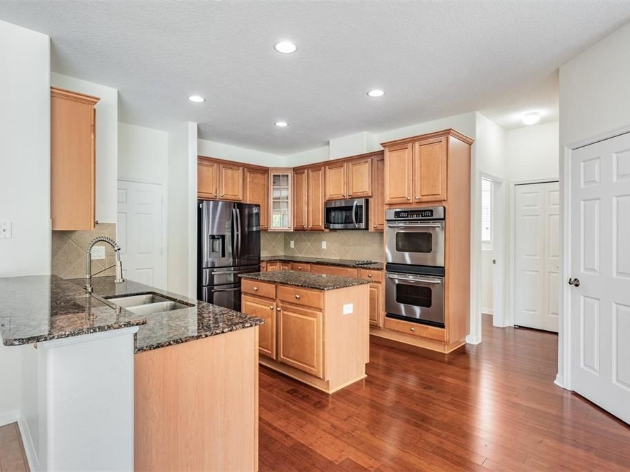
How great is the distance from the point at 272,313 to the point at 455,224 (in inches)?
89.7

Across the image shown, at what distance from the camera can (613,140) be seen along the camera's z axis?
259 centimetres

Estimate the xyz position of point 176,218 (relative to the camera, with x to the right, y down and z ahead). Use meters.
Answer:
(-1.90, -0.24, 4.84)

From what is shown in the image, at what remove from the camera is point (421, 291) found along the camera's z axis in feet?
13.5

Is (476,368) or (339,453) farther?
(476,368)

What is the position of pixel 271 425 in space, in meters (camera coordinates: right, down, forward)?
(-0.30, 1.30, 2.41)

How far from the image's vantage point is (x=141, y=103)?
12.9ft

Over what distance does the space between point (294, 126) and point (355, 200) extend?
132 cm

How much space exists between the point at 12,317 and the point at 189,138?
375cm

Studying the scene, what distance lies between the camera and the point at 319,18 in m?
2.35

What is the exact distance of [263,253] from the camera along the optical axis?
6.24 m

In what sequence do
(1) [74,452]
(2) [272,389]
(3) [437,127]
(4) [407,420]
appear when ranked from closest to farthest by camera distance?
(1) [74,452]
(4) [407,420]
(2) [272,389]
(3) [437,127]

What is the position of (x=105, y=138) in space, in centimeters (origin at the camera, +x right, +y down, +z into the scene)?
(-204, -95, 344)

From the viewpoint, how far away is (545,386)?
3.05 meters

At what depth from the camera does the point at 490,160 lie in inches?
181

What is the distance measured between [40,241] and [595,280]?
4.18 meters

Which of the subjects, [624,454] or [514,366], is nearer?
[624,454]

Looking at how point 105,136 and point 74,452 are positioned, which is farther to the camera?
point 105,136

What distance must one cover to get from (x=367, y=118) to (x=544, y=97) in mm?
1909

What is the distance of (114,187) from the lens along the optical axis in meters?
3.51

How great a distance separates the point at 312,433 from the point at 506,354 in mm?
2609

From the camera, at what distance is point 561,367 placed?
3.07 metres

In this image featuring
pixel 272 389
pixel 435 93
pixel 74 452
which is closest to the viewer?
pixel 74 452
